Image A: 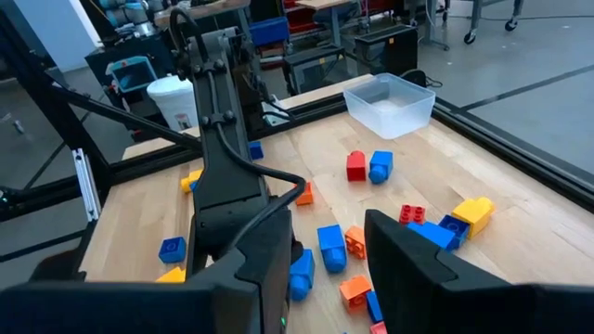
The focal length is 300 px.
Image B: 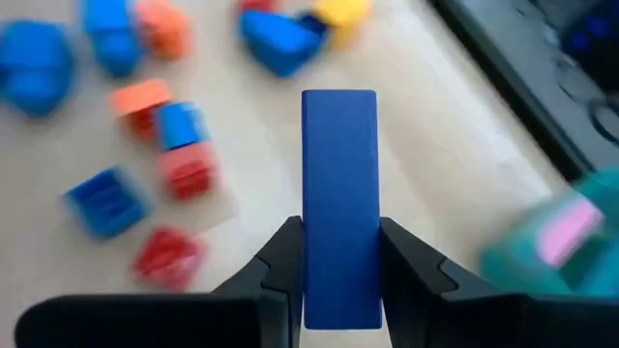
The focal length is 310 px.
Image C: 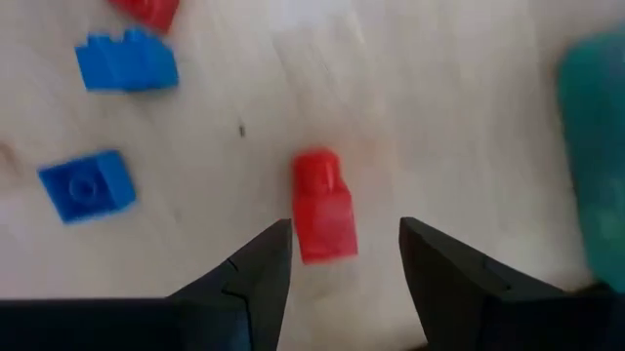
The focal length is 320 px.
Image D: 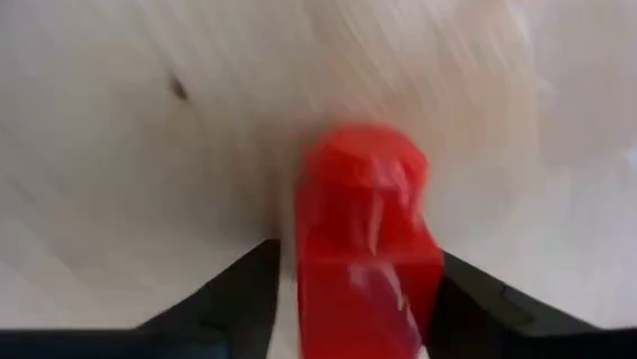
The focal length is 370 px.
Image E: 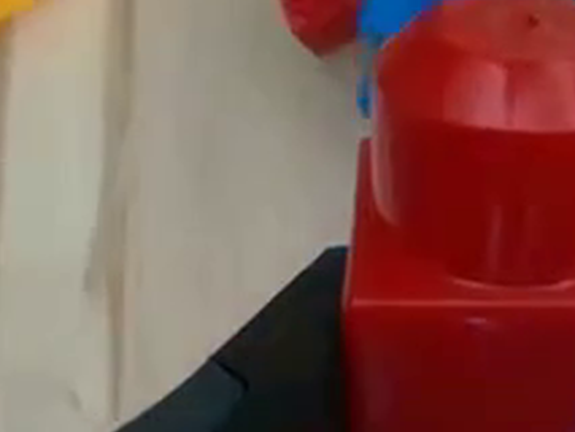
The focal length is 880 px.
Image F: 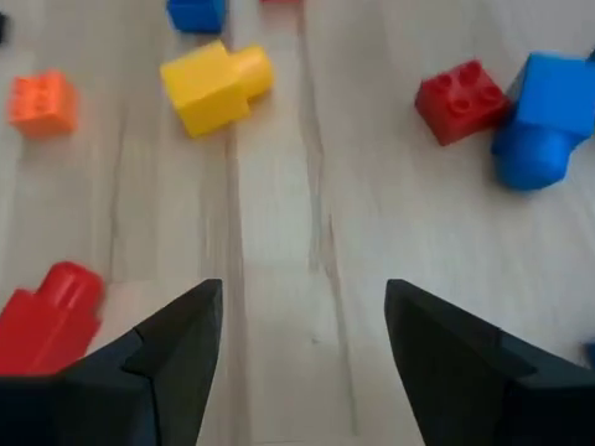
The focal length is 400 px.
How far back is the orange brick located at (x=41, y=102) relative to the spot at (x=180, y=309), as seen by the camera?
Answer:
143 millimeters.
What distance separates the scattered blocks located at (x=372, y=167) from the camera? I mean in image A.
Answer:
511 millimeters.
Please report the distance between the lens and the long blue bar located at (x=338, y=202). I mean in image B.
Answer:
93 millimeters.
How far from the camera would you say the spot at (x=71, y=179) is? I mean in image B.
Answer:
206 millimeters.
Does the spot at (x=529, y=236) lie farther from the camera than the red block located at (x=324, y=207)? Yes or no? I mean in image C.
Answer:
Yes.
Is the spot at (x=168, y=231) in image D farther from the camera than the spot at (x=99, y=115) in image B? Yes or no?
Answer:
No.
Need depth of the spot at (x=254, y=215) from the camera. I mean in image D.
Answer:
103 millimeters.
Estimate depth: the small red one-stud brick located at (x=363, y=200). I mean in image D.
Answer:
74 millimeters.
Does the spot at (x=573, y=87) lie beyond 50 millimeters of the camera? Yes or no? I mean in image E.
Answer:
Yes.
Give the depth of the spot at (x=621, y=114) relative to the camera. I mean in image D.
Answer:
97 millimeters.
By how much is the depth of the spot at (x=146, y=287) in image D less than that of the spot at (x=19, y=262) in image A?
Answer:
1630 millimeters.
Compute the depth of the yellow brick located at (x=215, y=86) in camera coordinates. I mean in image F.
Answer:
207 millimeters.
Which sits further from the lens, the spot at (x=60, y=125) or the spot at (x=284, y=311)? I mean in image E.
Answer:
The spot at (x=60, y=125).
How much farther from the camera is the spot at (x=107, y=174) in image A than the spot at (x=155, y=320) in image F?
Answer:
591 millimeters.
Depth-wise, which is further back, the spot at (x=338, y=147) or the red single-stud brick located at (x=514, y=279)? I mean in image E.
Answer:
The spot at (x=338, y=147).
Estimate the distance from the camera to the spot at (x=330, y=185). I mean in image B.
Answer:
94 millimeters.
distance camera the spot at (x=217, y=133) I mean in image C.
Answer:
180 millimeters.
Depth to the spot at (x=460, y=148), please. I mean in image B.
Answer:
293 millimeters.
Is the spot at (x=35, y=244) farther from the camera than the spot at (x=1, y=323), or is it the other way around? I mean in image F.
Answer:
The spot at (x=35, y=244).
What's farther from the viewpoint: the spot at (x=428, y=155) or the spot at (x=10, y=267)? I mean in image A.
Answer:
The spot at (x=10, y=267).
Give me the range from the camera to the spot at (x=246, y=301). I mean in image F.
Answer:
198 millimeters.
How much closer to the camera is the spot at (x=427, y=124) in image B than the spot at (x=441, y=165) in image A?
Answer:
224 millimeters.
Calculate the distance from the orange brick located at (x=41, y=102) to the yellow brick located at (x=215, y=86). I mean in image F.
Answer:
110 millimeters.
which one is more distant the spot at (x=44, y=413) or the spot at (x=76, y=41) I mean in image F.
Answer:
The spot at (x=76, y=41).
